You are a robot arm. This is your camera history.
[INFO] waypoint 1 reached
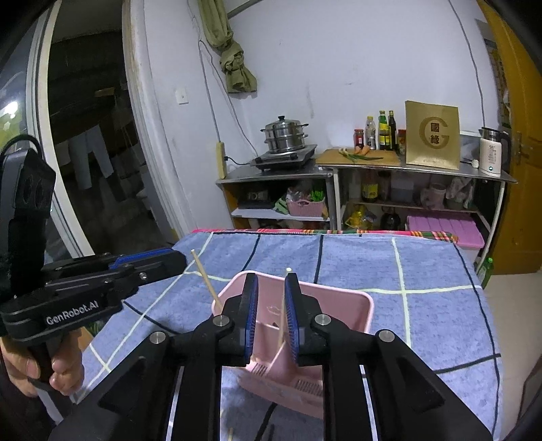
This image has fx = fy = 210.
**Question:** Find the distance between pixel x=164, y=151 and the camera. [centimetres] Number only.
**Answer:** 99.5

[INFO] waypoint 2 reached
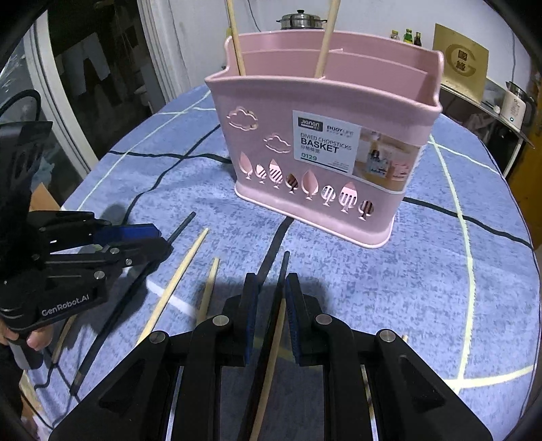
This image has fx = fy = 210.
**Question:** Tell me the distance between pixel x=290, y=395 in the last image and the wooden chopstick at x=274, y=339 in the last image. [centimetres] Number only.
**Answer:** 3.8

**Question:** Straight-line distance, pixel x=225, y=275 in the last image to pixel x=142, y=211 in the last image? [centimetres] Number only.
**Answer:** 12.6

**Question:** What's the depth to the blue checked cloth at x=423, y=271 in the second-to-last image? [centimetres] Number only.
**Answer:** 31.4

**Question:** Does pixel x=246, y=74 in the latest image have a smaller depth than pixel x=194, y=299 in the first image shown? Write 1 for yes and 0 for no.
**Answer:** 1

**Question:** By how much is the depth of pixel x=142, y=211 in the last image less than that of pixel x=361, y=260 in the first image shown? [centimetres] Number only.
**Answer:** 19.8

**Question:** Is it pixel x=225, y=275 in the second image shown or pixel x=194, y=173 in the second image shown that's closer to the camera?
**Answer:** pixel x=225, y=275 in the second image shown

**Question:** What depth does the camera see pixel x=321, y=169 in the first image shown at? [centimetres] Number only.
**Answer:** 102.7

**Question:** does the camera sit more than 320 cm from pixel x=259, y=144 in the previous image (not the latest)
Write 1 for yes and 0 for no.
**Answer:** 0

